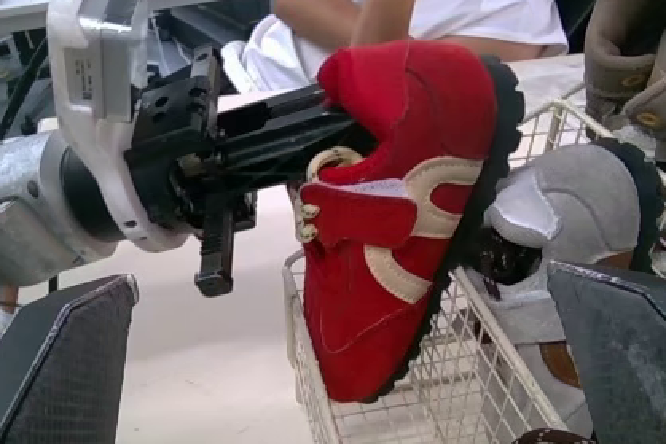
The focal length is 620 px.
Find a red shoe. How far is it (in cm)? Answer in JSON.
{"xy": [389, 220], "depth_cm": 20.3}
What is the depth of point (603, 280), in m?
0.09
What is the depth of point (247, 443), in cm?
35.7
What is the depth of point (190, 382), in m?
0.39
